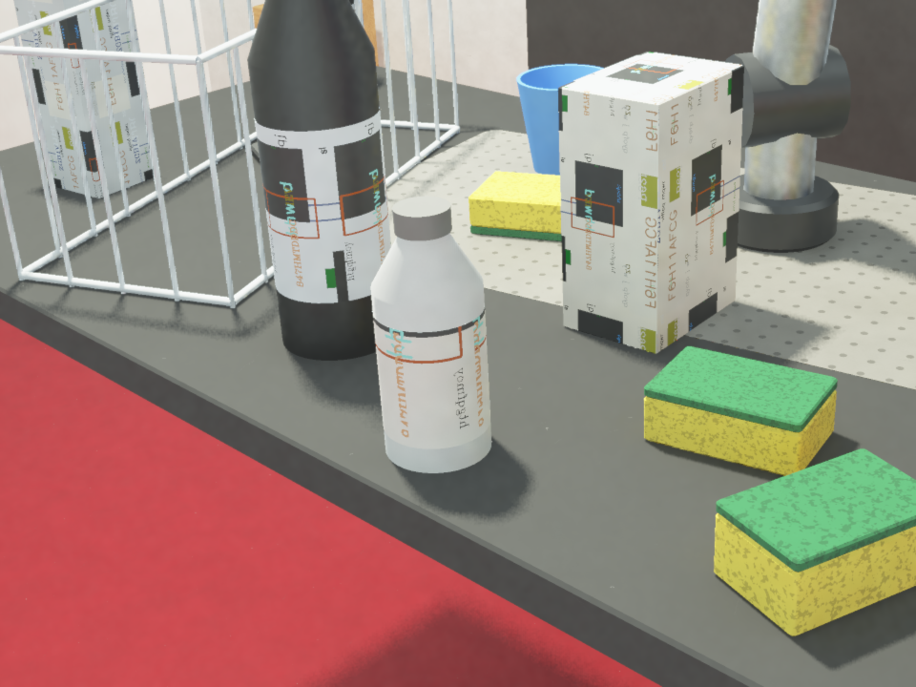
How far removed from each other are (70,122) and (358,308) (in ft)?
1.415

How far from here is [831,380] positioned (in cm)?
72.1

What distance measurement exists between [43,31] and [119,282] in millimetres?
279

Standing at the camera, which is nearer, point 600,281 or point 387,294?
point 387,294

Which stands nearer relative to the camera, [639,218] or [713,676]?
[713,676]

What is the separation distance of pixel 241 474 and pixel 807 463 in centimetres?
193.1

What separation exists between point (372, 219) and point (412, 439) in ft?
0.553

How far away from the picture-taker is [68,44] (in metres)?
1.097

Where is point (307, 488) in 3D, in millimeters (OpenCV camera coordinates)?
(-85, 82, 767)

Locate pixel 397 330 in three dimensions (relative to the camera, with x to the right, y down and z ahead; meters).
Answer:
(-0.031, -0.007, 0.691)

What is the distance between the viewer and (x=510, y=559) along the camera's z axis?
65.1 centimetres

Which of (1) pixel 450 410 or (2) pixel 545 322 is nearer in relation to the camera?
(1) pixel 450 410

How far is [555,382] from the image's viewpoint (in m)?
0.809

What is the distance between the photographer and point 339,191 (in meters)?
0.804

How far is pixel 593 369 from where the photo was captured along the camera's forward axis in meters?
0.820

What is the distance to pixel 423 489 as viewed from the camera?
709 millimetres

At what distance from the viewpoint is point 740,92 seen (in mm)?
831

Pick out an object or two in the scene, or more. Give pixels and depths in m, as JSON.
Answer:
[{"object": "bottle", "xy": [431, 343], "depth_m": 0.689}, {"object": "sponge", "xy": [740, 410], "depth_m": 0.698}]
